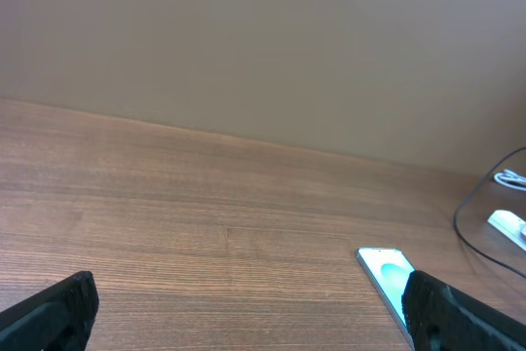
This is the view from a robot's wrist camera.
1. how far do the fingers have to go forward to get to the phone seen at <385, 263>
Measure in millimeters.
233 mm.
2. Which way is the phone seen at <385, 263>, left or right of the gripper jaws?
Right.
